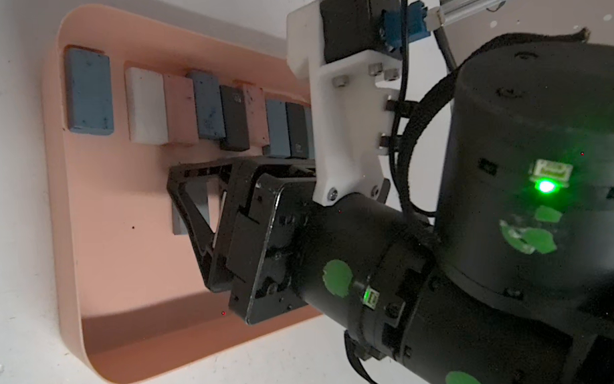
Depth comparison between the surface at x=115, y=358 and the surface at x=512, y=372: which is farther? The surface at x=115, y=358.
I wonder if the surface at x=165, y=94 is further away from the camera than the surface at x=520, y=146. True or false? True
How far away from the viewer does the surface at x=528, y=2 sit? Depth: 0.739 m.
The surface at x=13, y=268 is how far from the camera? 0.209 m from the camera.
